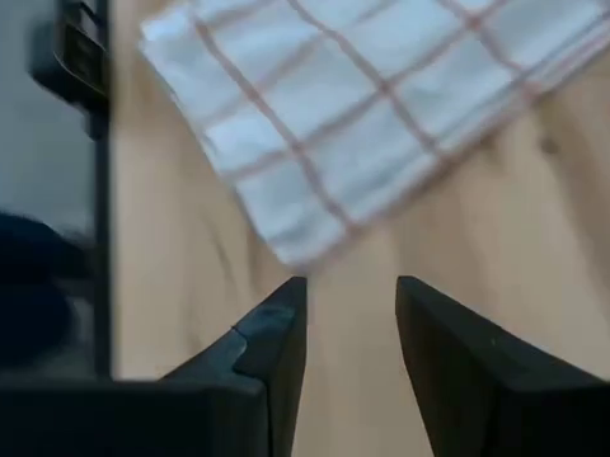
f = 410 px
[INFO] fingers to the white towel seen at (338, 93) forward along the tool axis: 18.8 cm
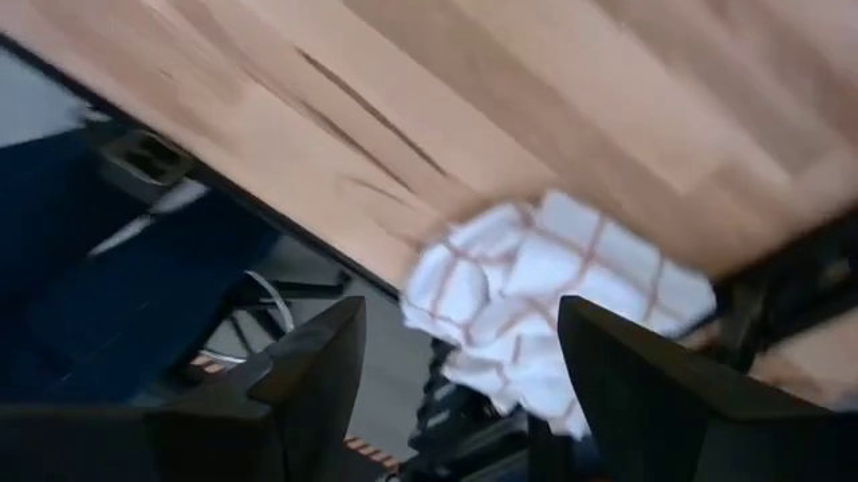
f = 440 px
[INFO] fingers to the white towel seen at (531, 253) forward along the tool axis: 20.8 cm
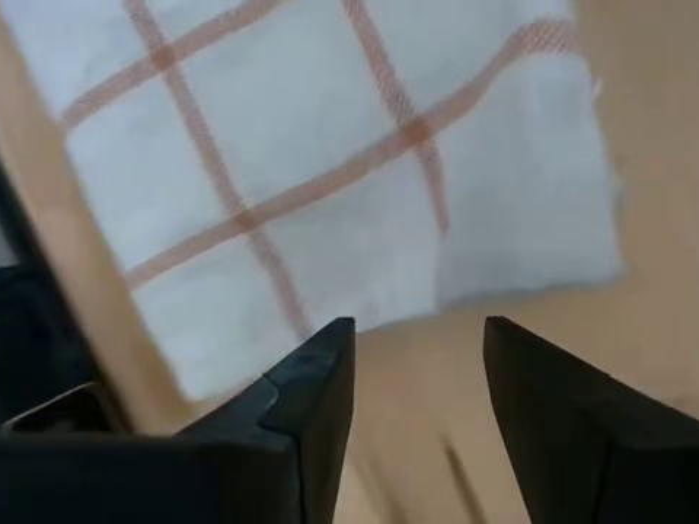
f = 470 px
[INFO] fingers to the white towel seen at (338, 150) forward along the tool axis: 8.6 cm
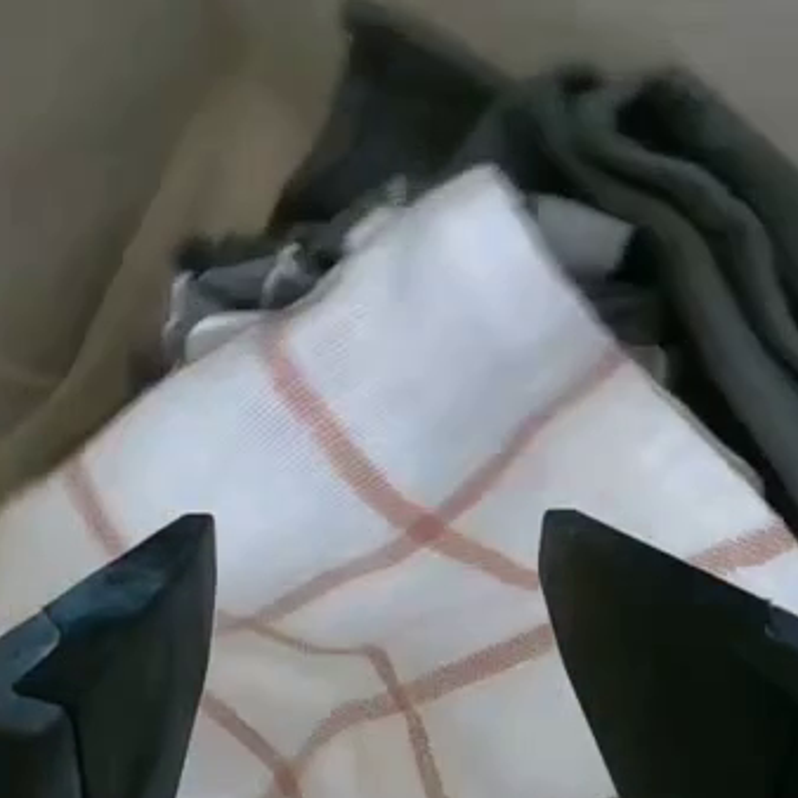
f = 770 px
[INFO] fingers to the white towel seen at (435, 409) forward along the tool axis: 7.5 cm
